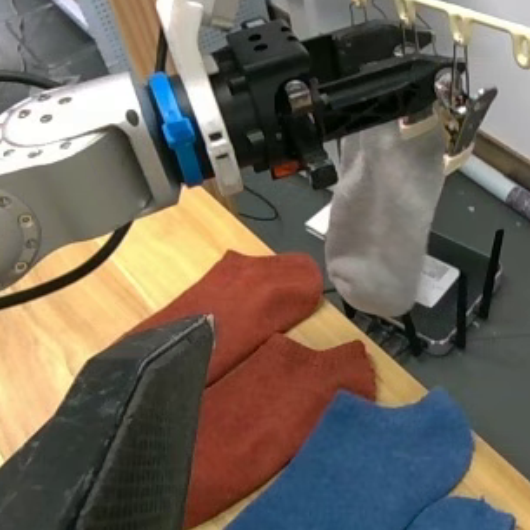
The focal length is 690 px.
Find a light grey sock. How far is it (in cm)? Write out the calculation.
Location: (379, 218)
Opposite edges: (331, 200), (432, 220)
Size in the image = sqrt((432 - 331)^2 + (220 - 200)^2) = 103 px
Actual size ≈ 6.2 cm
Distance = focal length * actual size / size in the image = 690 * 6.2 / 103 = 41.5 cm
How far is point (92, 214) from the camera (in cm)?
28.3
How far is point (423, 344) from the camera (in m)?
1.179
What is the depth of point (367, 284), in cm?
44.1
